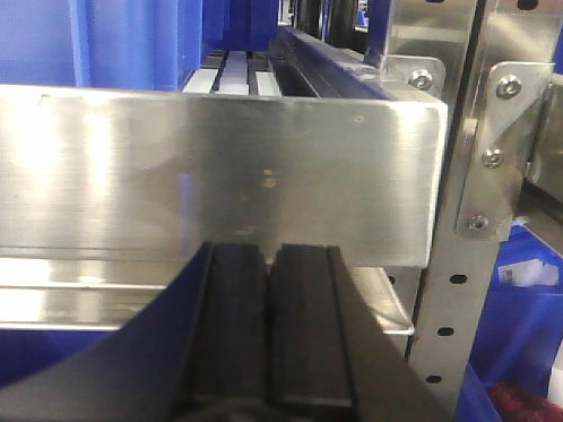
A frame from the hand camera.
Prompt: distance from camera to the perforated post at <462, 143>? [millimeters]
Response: ~365 millimeters

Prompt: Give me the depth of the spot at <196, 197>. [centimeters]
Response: ~22.1 centimeters

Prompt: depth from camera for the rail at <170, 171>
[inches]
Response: ~8.5 inches

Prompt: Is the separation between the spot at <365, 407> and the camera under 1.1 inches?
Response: no

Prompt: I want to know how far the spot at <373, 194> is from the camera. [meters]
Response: ~0.226 meters

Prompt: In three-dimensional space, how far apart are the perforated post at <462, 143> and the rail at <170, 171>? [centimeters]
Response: ~22.1 centimeters

